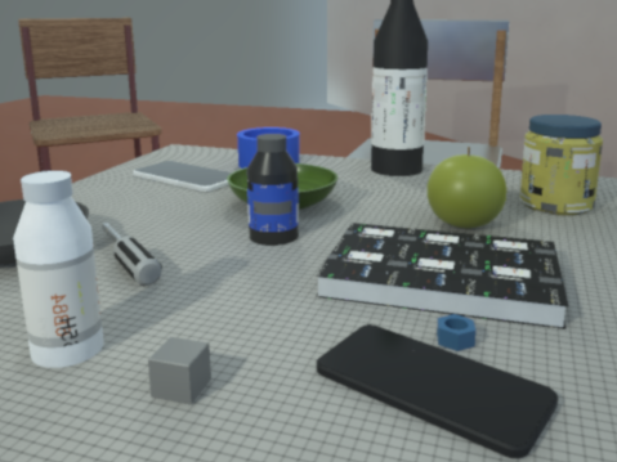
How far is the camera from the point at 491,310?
1.567 ft

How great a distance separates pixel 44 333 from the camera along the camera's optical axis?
416 millimetres

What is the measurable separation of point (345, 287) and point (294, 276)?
66 millimetres

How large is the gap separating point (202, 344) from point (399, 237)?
0.255 metres

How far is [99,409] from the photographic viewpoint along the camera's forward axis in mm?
382

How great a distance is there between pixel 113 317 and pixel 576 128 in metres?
0.512

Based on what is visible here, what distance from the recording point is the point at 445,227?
26.38 inches

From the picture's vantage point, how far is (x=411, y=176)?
0.860 meters

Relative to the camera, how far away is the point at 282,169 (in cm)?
60.1

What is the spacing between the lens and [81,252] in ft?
1.344

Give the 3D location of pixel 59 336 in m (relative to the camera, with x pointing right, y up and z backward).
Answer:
(-0.165, -0.069, -0.417)

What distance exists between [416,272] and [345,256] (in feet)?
0.218

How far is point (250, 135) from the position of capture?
942 millimetres

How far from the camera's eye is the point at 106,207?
0.742 m

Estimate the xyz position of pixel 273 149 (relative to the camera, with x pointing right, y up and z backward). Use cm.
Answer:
(-3.4, 8.0, -60.0)

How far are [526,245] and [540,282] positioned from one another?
0.080m

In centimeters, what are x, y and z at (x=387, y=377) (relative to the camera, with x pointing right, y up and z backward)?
(5.0, -9.2, -39.5)

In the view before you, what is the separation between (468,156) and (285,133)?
0.370m
